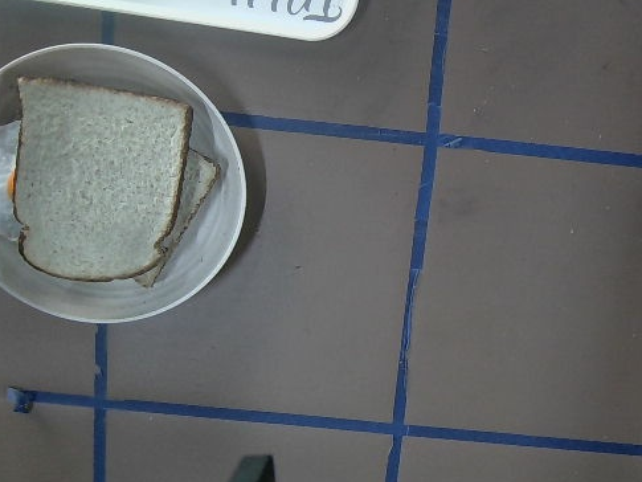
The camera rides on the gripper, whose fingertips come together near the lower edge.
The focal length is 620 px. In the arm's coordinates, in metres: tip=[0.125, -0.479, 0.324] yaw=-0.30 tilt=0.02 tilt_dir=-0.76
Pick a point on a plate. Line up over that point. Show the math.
Plate: pixel (114, 302)
Spot straight below the gripper: (422, 267)
Error right in the picture ≈ -0.237 m
Error up in the picture ≈ -0.020 m
Picture right, in the arm's axes = (cos(yaw), sin(yaw)) = (cos(-0.30), sin(-0.30)) = (0.955, -0.296)
Picture up, in the arm's axes = (-sin(yaw), cos(yaw)) = (0.296, 0.955)
Move = error right × picture right + error up × picture up = -0.237 × (0.955, -0.296) + (-0.020) × (0.296, 0.955) = (-0.232, 0.051) m
Target = tip + move = (0.125, -0.479) + (-0.232, 0.051) = (-0.107, -0.428) m
Distance to move = √((-0.232)² + 0.051²) = 0.238 m
Lined up already (within 0.02 m)? 0.238 ≥ 0.02, so no
